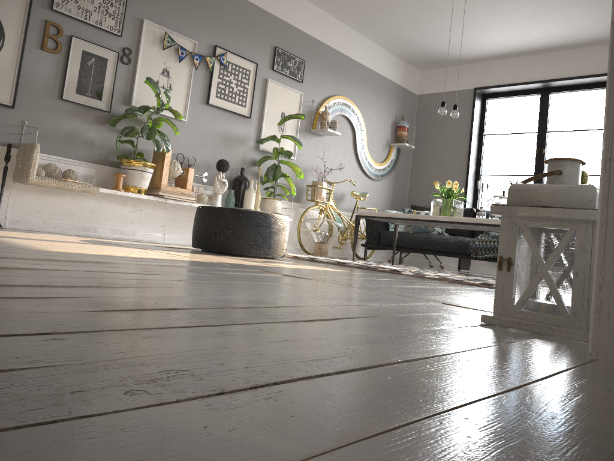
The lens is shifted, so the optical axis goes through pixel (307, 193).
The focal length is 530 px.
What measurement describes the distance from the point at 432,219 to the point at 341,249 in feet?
8.38

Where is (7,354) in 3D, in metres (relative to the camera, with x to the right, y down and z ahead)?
(-0.34, 0.18, 0.60)

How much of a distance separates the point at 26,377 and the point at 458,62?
25.9 ft

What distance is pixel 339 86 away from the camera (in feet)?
22.4

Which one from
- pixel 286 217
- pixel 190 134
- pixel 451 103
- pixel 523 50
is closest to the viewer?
pixel 286 217

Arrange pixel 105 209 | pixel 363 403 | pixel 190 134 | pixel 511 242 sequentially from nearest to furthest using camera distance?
1. pixel 363 403
2. pixel 511 242
3. pixel 105 209
4. pixel 190 134

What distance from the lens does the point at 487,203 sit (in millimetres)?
39305

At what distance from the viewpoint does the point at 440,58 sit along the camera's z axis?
7670 mm

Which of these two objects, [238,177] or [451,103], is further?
[451,103]

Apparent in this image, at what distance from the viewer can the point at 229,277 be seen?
200cm

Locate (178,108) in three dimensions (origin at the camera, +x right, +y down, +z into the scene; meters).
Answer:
(-1.21, -0.81, 5.01)

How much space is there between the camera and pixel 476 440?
492 millimetres

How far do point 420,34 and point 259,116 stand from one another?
102 inches

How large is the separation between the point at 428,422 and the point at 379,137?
7.16 m

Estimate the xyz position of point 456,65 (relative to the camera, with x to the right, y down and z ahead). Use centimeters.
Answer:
(222, -191, 788)

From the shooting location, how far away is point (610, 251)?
1062 mm

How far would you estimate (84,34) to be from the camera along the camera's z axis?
14.3ft

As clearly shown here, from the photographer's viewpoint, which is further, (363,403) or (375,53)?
(375,53)

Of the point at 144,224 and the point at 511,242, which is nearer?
the point at 511,242

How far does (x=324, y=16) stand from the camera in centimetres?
657

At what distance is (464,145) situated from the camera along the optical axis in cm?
763

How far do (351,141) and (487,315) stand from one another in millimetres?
5714

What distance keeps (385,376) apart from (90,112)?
4.26 m
